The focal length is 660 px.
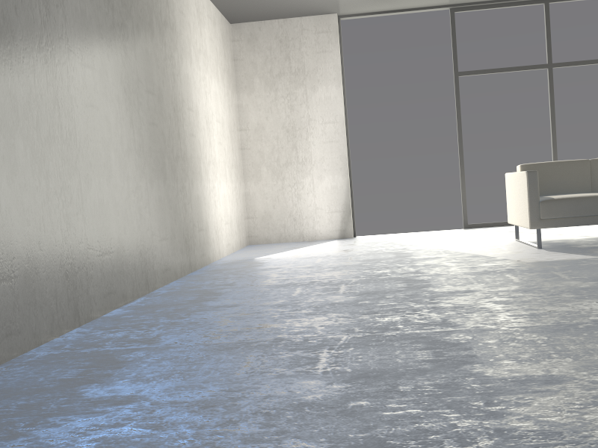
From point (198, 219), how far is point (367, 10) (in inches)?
131

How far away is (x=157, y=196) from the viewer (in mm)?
4482

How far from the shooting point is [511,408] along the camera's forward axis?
1.60 m

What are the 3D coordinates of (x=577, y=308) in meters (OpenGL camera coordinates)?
(1.15, -0.35, -2.70)

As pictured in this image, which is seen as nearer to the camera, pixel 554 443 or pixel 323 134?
pixel 554 443

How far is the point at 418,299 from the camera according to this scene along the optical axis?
319 cm

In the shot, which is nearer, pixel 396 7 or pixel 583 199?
pixel 583 199

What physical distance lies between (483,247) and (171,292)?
2.60 metres

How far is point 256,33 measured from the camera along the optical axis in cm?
744

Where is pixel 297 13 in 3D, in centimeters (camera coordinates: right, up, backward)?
(-2, 229, -724)

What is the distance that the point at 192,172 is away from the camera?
5.42 meters

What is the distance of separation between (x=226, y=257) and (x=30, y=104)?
354cm

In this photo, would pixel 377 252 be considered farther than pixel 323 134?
No

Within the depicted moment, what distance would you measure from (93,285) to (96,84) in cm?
110

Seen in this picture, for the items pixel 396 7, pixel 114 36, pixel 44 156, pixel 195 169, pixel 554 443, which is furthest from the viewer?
pixel 396 7

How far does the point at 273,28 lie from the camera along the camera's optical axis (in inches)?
292

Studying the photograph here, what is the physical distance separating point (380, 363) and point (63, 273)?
5.46ft

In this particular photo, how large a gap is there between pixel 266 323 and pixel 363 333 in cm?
52

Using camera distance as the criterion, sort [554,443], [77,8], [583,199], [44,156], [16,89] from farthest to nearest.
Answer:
[583,199] → [77,8] → [44,156] → [16,89] → [554,443]

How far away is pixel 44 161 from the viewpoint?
9.74 feet

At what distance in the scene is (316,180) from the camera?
7.47 metres

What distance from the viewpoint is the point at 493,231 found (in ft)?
22.4

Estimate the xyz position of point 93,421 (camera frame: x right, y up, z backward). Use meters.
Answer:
(-0.54, -0.52, -1.76)
